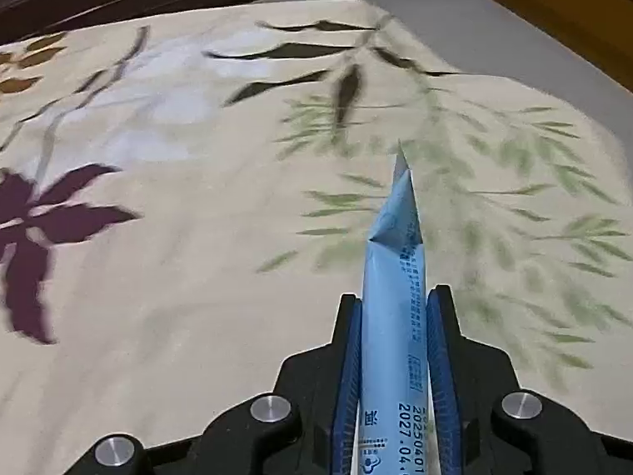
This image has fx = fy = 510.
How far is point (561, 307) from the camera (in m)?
0.203
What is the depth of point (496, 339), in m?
0.192
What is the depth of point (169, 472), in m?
0.067
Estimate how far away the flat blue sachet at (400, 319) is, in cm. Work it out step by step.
Actual size ≈ 1.5 cm
Opposite edges: (362, 319), (427, 320)
Apparent size = √((427 − 362)² + (320 − 319)²) = 65 px
Depth = focal length × actual size ÷ apparent size = 510 × 1.5 ÷ 65 = 11.8 cm
